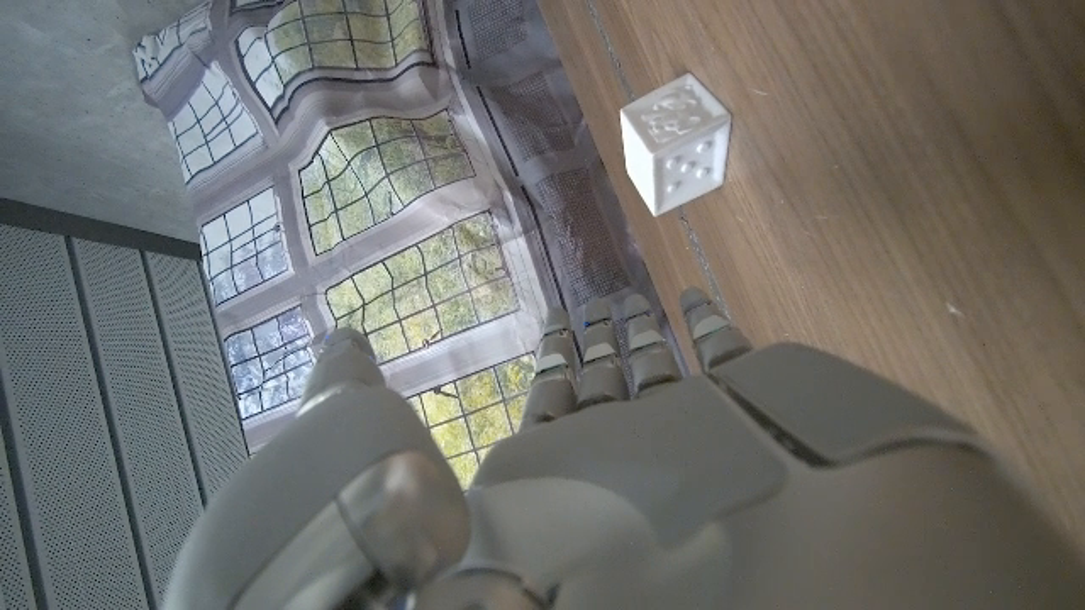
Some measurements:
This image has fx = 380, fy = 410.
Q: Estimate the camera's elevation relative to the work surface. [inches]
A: 5.0 inches
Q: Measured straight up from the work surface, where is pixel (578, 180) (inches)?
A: 2.1 inches
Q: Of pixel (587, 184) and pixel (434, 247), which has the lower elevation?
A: pixel (587, 184)
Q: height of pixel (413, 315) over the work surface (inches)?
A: 15.5 inches
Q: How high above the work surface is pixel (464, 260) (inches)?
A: 10.8 inches
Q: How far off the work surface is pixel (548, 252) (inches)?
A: 5.6 inches
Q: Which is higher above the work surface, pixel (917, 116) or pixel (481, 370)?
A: pixel (481, 370)
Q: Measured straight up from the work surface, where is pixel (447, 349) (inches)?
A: 14.0 inches
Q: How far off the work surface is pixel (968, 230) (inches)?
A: 0.0 inches
